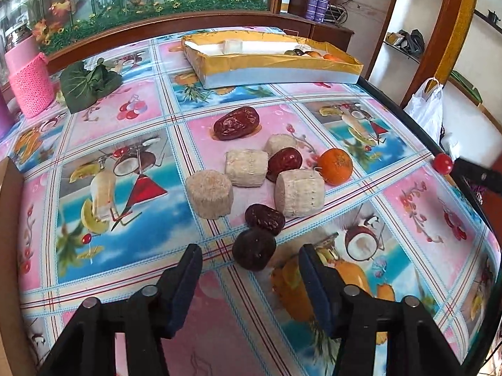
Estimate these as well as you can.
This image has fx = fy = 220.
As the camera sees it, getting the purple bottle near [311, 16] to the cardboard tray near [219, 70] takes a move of 17.0 inches left, 39.1 inches down and 31.0 inches back.
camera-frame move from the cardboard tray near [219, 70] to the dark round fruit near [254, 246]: 1.6 inches right, 7.1 inches down and 4.3 inches back
